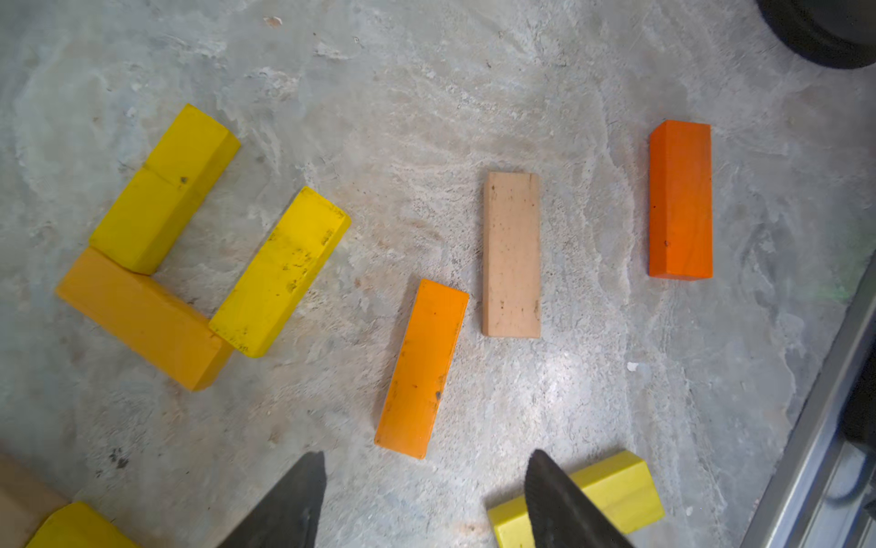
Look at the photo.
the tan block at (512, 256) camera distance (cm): 17.0
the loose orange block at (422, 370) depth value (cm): 16.3
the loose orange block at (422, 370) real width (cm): 2.7
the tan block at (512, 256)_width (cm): 3.2
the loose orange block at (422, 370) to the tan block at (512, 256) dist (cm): 7.6
